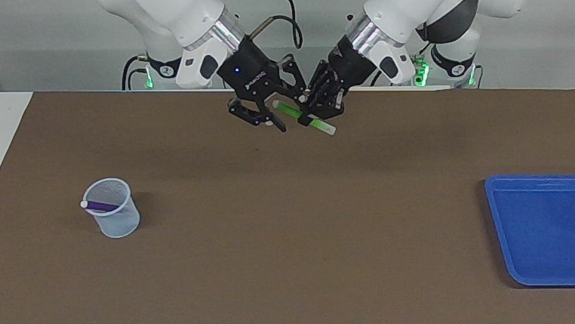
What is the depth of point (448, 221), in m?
1.018
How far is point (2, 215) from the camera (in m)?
0.999
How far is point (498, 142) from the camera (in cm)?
114.6
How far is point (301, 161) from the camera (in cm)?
110.8
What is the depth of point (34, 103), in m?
1.201
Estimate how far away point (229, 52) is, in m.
0.667
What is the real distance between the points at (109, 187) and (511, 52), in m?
1.710
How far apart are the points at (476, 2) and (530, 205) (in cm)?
50.3
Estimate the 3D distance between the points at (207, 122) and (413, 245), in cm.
59.0
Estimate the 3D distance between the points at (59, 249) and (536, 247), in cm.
99.3
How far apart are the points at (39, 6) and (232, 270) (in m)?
1.391
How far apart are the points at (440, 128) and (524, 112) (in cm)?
23.7
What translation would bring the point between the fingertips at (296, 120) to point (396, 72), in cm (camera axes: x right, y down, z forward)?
15.6, -5.7, -11.5
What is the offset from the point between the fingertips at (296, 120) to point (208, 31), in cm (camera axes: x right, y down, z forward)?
-11.4, -10.2, -17.0
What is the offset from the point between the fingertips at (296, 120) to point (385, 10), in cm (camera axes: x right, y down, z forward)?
13.5, -14.0, -14.3
